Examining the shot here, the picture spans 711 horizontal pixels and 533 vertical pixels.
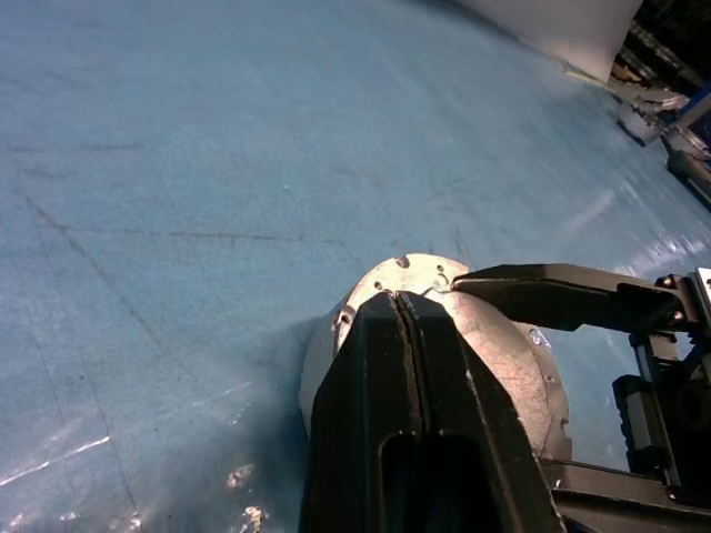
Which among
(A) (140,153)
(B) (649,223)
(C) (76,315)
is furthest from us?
(B) (649,223)

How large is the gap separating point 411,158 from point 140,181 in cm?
18.1

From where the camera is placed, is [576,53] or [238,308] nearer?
[238,308]

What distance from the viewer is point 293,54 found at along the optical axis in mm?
304

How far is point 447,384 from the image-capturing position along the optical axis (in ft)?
0.221

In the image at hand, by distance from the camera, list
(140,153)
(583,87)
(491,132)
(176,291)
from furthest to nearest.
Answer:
(583,87) > (491,132) > (140,153) > (176,291)

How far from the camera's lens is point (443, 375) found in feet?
0.226

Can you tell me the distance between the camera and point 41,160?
156mm

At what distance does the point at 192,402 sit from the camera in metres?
0.133

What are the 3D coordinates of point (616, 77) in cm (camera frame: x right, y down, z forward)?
(53.4, -39.2, 88.8)

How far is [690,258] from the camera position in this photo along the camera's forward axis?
1.547 ft

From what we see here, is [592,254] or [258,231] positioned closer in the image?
[258,231]

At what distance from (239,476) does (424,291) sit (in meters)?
0.081

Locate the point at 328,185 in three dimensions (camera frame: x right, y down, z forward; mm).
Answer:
(-14, -43, 232)

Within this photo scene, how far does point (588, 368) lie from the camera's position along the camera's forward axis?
0.837 feet

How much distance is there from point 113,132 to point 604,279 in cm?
19.6

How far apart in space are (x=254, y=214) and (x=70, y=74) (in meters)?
0.100

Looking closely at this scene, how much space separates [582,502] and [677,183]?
0.721 m

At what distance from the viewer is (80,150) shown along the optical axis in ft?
0.546

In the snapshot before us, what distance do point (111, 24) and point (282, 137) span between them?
10.2 cm

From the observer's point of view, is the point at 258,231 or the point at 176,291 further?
the point at 258,231

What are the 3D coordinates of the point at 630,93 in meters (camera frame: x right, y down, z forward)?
(0.504, -0.319, 0.793)

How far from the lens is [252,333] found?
0.157 metres
